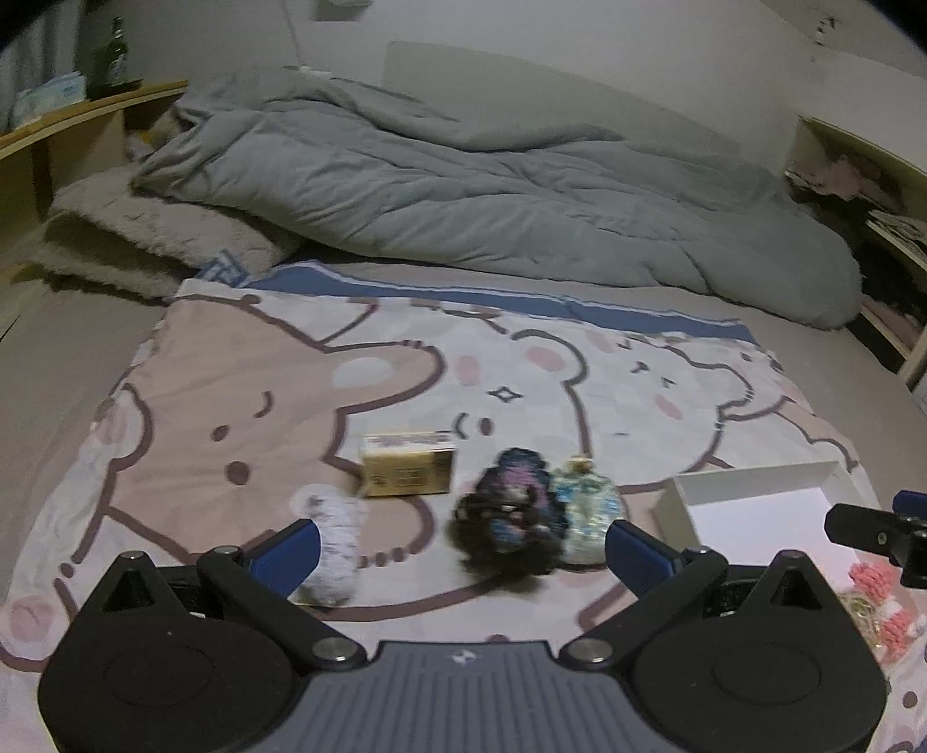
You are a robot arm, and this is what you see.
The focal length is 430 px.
1. Please check if the yellow box's width goes beyond 2 inches.
Yes.
2. From where this photo was taken, how far away is the yellow box? Give it in inches.
Around 13.0 inches.
3. Need depth of the grey duvet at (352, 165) from the camera. Give it in inches.
Around 23.9 inches.
